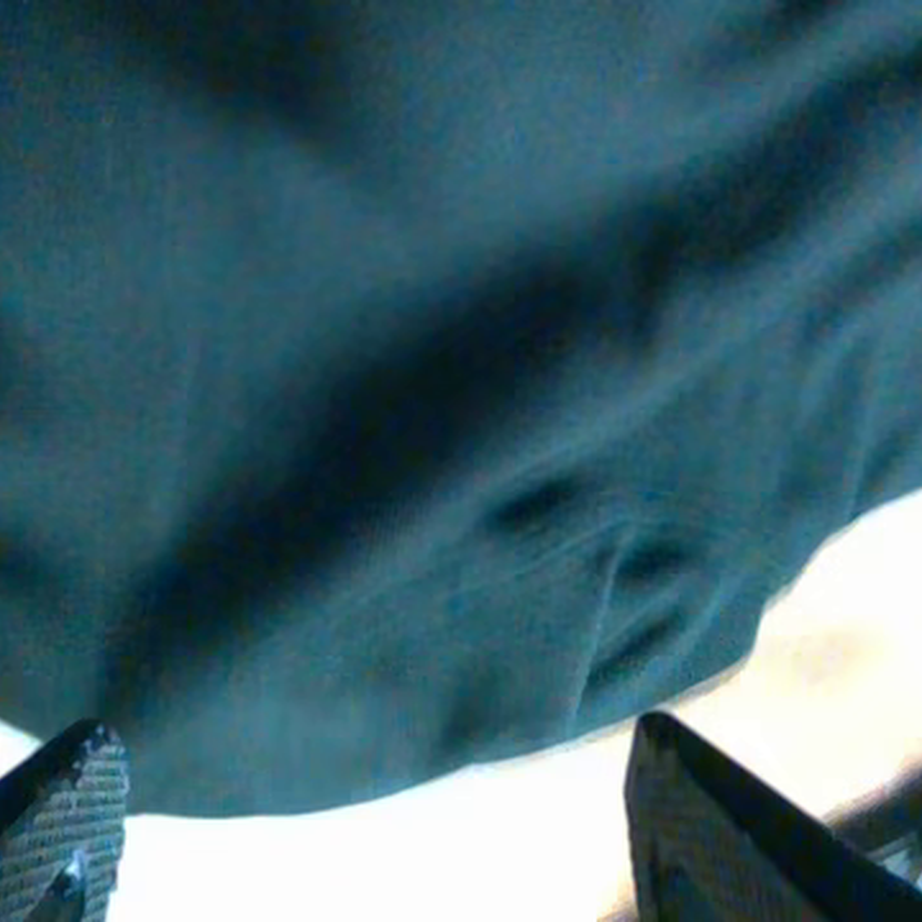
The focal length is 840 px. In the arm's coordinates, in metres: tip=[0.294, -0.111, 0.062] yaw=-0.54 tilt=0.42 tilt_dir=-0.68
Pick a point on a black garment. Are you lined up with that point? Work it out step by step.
Black garment: at (308, 362)
Going straight down, the gripper lands at: (193, 464)
Gap right in the image: about 0.023 m
Gap up in the image: about 0.017 m
Image right, in the arm's axes = (cos(yaw), sin(yaw)) = (cos(-0.54), sin(-0.54)) = (0.858, -0.514)
Image up, in the arm's axes = (-sin(yaw), cos(yaw)) = (0.514, 0.858)
Move = gap right * image right + gap up * image up = 0.023 * (0.858, -0.514) + 0.017 * (0.514, 0.858) = (0.028, 0.003) m
Target = tip + move = (0.294, -0.111) + (0.028, 0.003) = (0.322, -0.108) m
Length of the move = sqrt(0.028^2 + 0.003^2) = 0.028 m
Lined up (within 0.02 m)? 0.028 >= 0.02, so no
